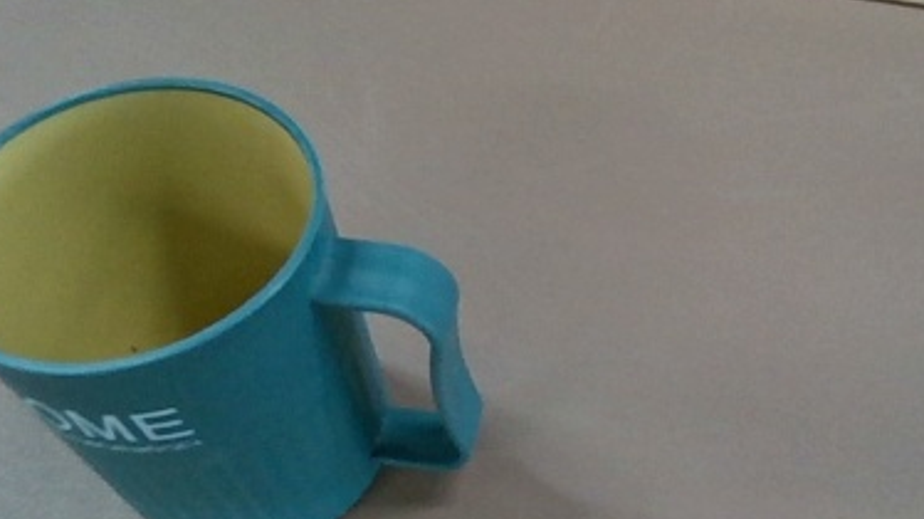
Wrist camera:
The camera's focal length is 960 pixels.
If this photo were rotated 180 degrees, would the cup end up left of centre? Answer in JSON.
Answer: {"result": "no"}
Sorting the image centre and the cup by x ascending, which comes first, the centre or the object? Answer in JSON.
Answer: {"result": "the object"}
